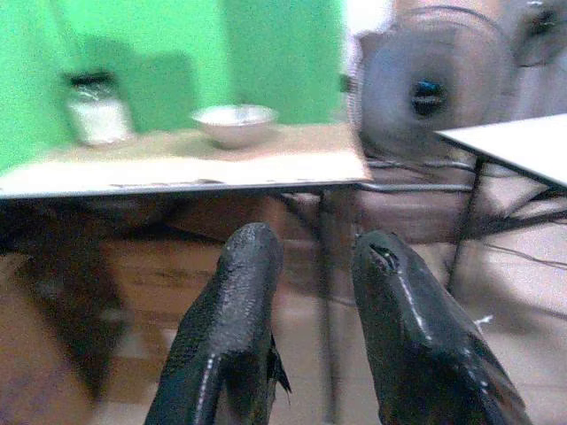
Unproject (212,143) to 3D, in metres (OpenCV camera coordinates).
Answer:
(-0.153, -0.138, 0.727)

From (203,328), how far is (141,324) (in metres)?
0.91

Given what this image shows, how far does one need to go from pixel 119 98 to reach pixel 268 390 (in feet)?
2.80

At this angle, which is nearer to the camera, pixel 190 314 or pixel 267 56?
pixel 190 314

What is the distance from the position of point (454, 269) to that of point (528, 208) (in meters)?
0.20

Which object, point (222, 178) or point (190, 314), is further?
point (222, 178)

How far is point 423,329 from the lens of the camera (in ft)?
0.20

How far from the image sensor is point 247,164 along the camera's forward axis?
0.60 meters

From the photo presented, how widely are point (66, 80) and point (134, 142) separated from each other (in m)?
0.17

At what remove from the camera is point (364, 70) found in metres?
0.99

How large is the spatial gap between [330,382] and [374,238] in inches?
30.85

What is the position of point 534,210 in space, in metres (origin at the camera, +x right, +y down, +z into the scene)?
(0.521, -0.005, 0.766)

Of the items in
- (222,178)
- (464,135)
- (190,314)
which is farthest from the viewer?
(464,135)

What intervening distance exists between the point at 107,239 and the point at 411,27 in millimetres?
902

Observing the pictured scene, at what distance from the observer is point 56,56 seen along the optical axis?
0.77m

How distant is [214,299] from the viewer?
0.220 feet

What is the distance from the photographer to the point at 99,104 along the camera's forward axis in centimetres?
75.5

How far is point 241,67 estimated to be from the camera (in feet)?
2.54

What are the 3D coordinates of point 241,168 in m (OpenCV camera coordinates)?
(-0.076, -0.071, 0.585)

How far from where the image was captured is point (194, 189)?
0.54m

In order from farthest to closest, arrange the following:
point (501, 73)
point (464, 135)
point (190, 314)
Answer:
point (501, 73), point (464, 135), point (190, 314)

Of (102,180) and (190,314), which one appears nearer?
(190,314)

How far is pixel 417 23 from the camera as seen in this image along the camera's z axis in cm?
92.1
